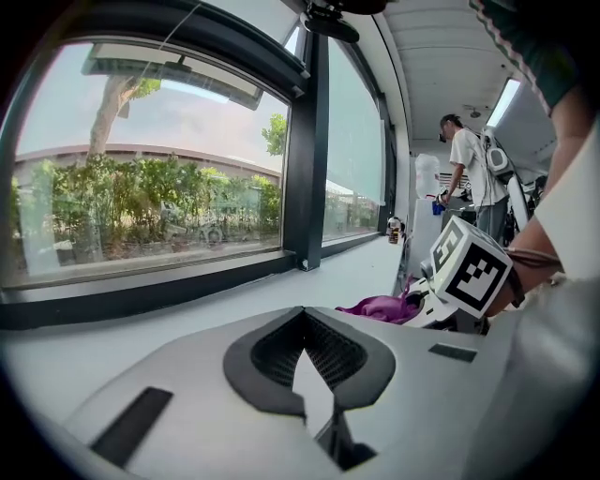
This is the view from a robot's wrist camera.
<question>Distance to the spot at pixel (364, 158) exceeds distance to the spot at pixel (228, 331) by how much? [centimetres] Number only.</question>
<answer>99.1</answer>
<question>Okay, the spot at pixel (337, 235) versus the spot at pixel (412, 216): which one's closer to the camera?</question>
<answer>spot at pixel (337, 235)</answer>
<question>What's the camera depth reading for the spot at pixel (233, 312)? [centimetres] Number only.</question>
<answer>22.7</answer>
<question>Distance of the spot at pixel (344, 129) relative to the spot at pixel (404, 154)? [centimetres] Number only.</question>
<answer>235.0</answer>
